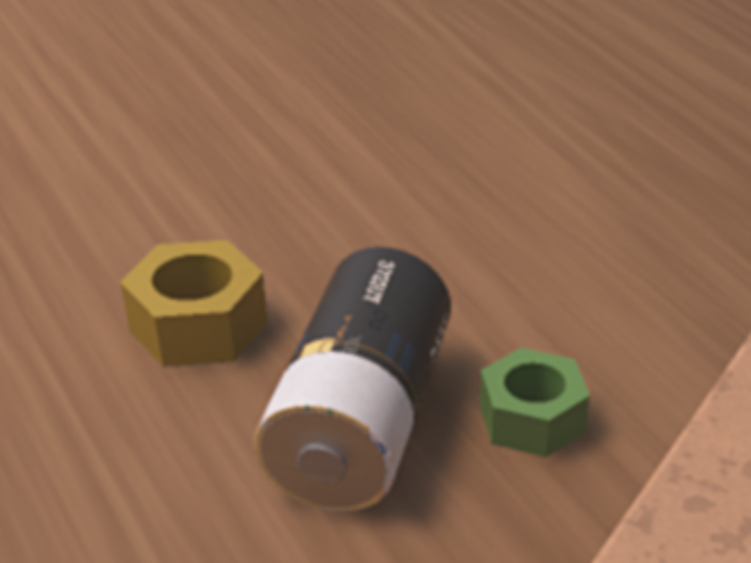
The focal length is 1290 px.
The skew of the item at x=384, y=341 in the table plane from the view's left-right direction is 75 degrees.
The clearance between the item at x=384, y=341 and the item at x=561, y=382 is 1 centimetre.
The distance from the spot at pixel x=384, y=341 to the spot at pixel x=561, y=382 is 4 centimetres.
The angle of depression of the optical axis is 36 degrees.
